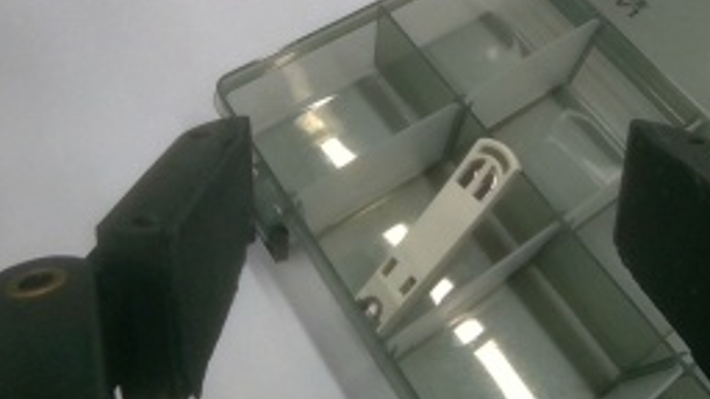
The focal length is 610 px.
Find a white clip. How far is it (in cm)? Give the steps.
Pixel: (400, 281)
Edge pixels: (419, 220), (456, 249)
Size in pixels = sqrt((456 - 419)^2 + (249 - 220)^2) = 47 px
Real size ≈ 1.4 cm
Depth = focal length * real size / size in pixels = 610 * 1.4 / 47 = 18.2 cm
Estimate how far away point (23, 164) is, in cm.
21.7
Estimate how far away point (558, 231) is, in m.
0.177
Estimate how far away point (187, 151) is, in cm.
8.9
